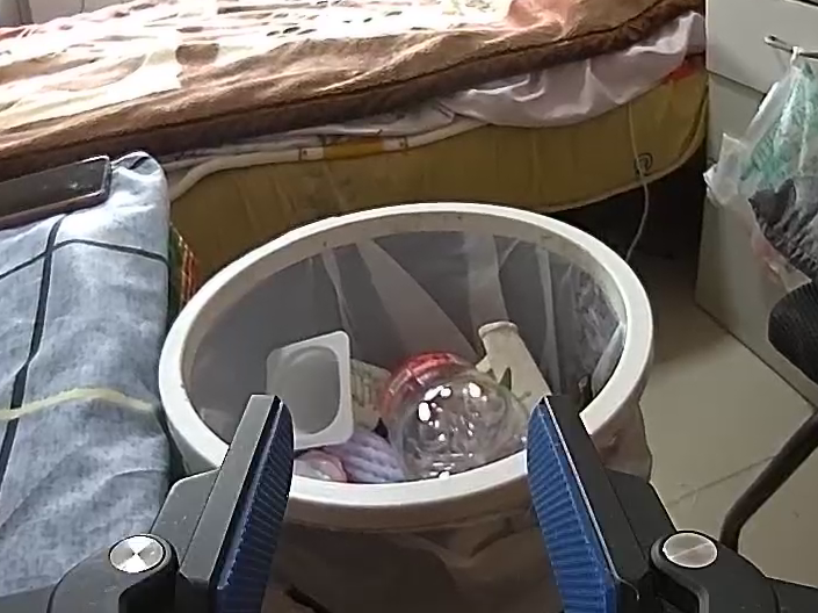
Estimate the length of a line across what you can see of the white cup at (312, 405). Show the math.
Actual size ≈ 6.2 cm
Edges: (305, 340), (317, 449)
Size in the image = sqrt((317 - 305)^2 + (449 - 340)^2) = 110 px
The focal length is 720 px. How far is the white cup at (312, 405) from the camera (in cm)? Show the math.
Distance from the camera = focal length * actual size / size in the image = 720 * 6.2 / 110 = 40.6 cm
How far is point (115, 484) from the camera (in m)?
0.27
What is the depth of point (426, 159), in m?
0.94
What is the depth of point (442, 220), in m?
0.44
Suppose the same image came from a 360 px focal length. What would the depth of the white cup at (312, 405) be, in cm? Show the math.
Distance from the camera = focal length * actual size / size in the image = 360 * 6.2 / 110 = 20.3 cm
